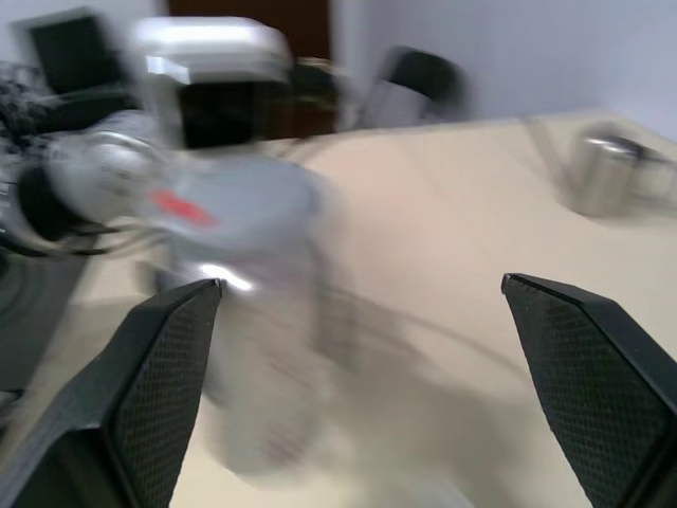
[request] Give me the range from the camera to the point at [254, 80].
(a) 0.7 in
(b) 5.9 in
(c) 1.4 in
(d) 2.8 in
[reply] b
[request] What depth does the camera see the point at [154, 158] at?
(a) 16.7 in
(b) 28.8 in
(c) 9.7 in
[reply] c
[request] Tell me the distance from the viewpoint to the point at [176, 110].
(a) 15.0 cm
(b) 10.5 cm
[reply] a
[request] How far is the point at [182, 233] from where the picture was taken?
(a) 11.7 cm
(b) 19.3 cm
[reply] a
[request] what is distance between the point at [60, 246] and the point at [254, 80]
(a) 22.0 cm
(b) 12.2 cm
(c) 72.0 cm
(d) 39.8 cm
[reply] a
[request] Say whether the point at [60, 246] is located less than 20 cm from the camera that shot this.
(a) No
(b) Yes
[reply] a
